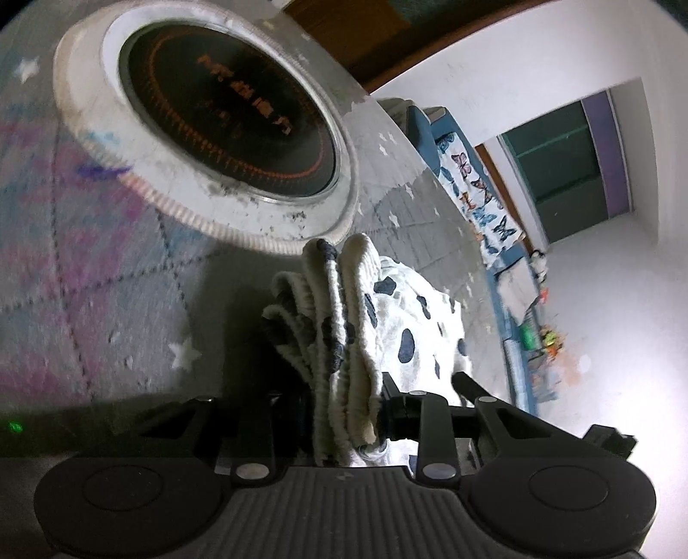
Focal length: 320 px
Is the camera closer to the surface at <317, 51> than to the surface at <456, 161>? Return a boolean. true
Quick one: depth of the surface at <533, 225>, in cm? 302.8 cm
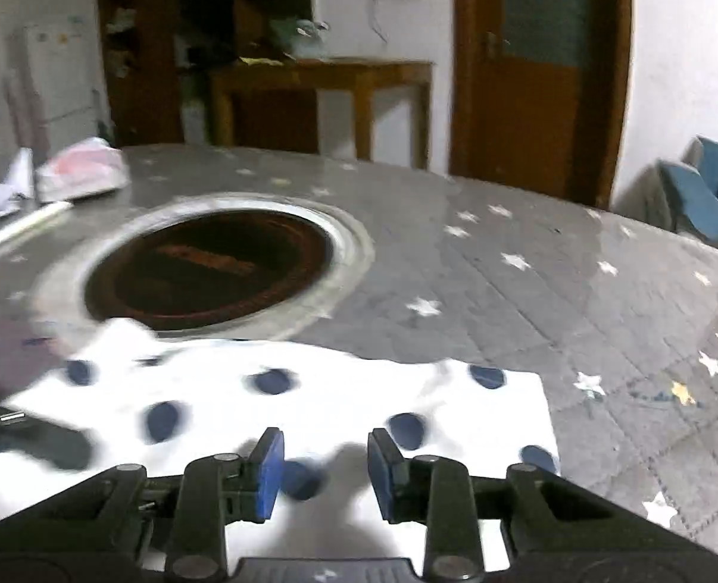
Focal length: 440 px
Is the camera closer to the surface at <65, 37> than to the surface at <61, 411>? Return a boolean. false
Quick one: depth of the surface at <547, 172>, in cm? 220.0 cm
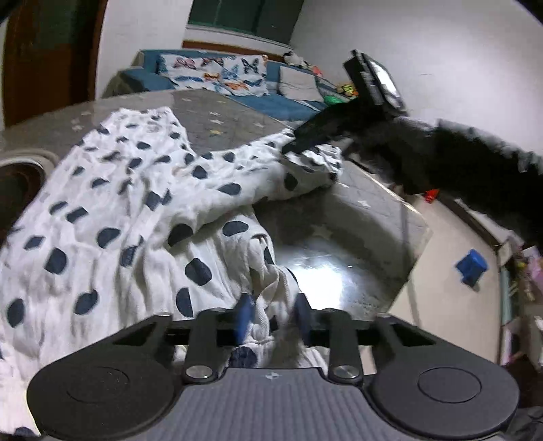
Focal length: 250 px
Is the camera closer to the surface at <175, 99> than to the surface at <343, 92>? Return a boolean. true
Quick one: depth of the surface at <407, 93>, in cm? 229.3 cm
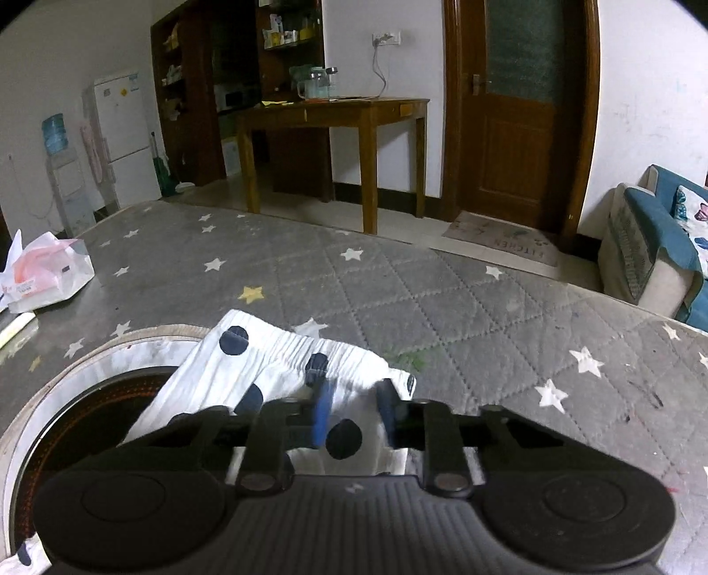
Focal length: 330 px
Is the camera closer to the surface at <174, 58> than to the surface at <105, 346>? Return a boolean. false
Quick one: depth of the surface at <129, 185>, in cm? 244.4 cm
